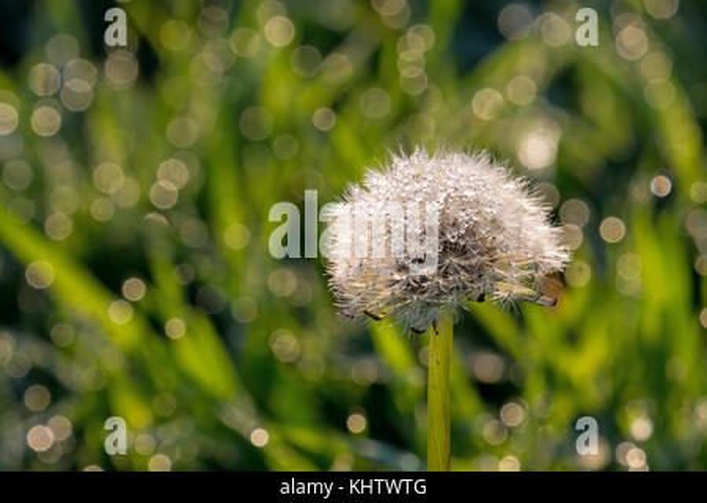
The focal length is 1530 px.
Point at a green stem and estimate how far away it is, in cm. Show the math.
Location: (439, 393)
Opposite edges: (437, 470), (442, 315)
Apparent span = sqrt((442 - 437)^2 + (470 - 315)^2) = 155 px
Physical span ≈ 2.7 cm
Depth = focal length * physical span / apparent span = 1530 * 2.7 / 155 = 26.7 cm
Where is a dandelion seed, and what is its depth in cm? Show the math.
Location: (457, 250)
Opposite edges: (329, 253), (558, 228)
Apparent span = sqrt((558 - 329)^2 + (253 - 228)^2) = 230 px
Physical span ≈ 4.0 cm
Depth = focal length * physical span / apparent span = 1530 * 4.0 / 230 = 26.6 cm
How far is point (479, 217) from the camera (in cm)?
26.7
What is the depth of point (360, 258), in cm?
26.7
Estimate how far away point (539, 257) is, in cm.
27.1
